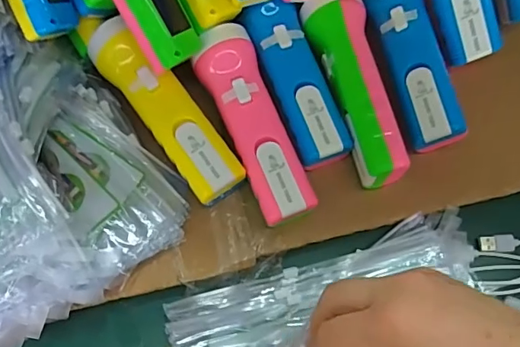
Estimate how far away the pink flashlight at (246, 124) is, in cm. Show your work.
Opposite edges: (208, 29), (295, 215)
Physical size ≈ 16.4 cm
Size in pixels = √((295 - 208)² + (215 - 29)²) = 205 px
Focal length ≈ 480 px
Distance from the camera = focal length · physical size / size in pixels = 480 · 16.4 / 205 = 38.4 cm
